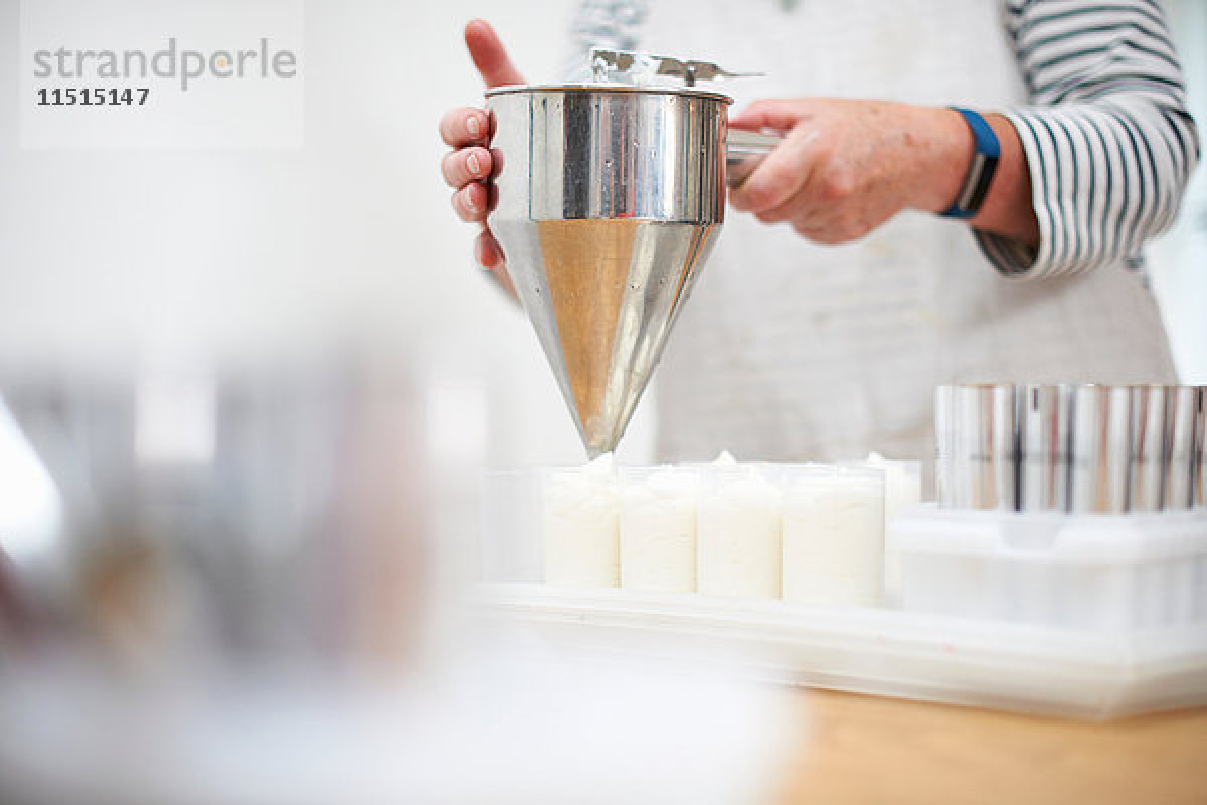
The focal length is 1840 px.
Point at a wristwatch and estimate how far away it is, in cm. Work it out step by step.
Location: (976, 168)
Edges: (968, 216), (984, 119)
Size in pixels = sqrt((984 - 968)^2 + (216 - 119)^2) = 98 px
Physical size: about 6.5 cm
Depth = focal length * physical size / size in pixels = 1840 * 6.5 / 98 = 122.0 cm
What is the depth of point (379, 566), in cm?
69.8
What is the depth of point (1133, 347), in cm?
142.5
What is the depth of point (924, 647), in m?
0.792
